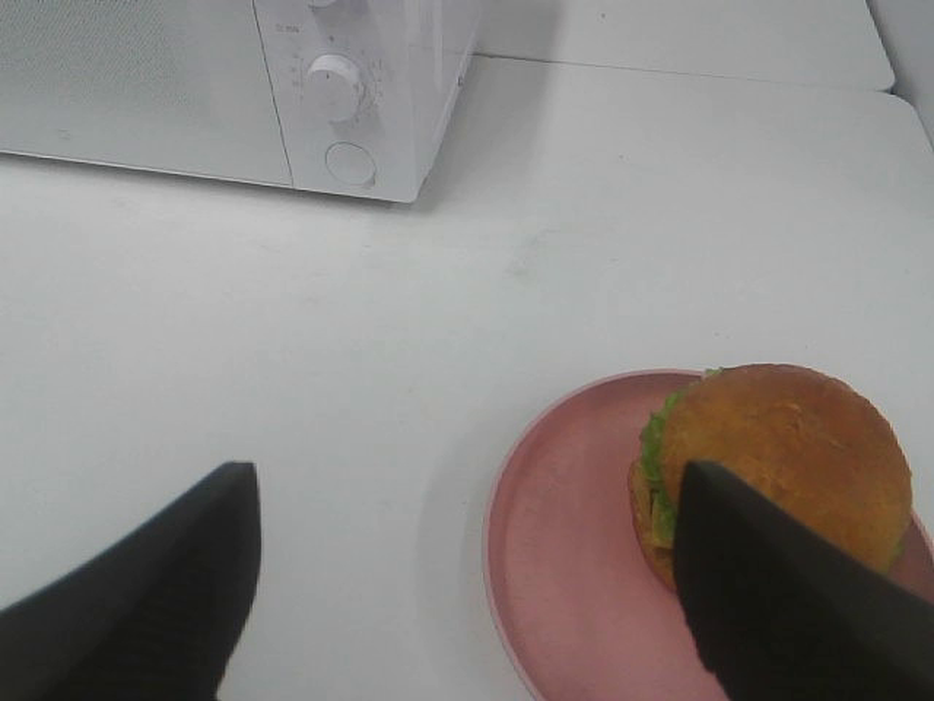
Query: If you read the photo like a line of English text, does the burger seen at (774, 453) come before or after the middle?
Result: After.
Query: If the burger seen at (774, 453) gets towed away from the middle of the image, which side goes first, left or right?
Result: Right.
